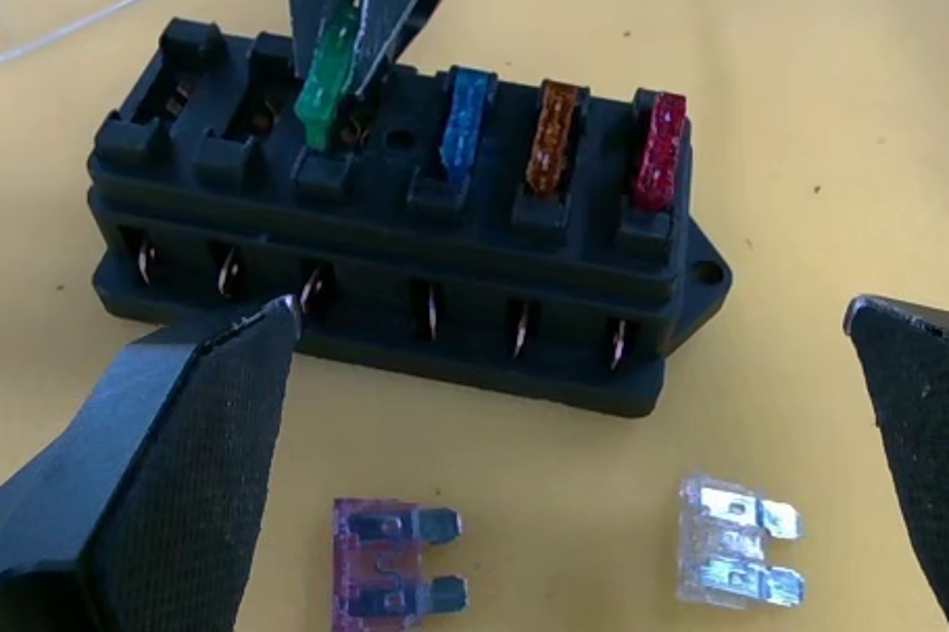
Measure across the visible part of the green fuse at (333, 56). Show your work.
True size ≈ 2.2 cm
Edge pixels: (306, 143), (349, 8)
Apparent size = sqrt((349 - 306)^2 + (143 - 8)^2) = 142 px
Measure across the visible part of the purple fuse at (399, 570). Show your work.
True size ≈ 1.9 cm
Edge pixels: (399, 501), (399, 630)
Apparent size = 630 - 501 = 129 px
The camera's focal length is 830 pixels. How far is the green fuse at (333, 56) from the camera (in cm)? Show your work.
Distance from the camera = focal length * true size / apparent size = 830 * 2.2 / 142 = 12.9 cm
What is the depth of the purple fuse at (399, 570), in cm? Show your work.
Distance from the camera = focal length * true size / apparent size = 830 * 1.9 / 129 = 12.2 cm
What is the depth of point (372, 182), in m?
0.131
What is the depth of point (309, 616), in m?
0.121
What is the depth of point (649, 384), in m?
0.136
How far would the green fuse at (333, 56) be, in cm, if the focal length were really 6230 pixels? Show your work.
Distance from the camera = focal length * true size / apparent size = 6230 * 2.2 / 142 = 96.5 cm
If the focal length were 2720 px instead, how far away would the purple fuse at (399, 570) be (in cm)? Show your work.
Distance from the camera = focal length * true size / apparent size = 2720 * 1.9 / 129 = 40.1 cm
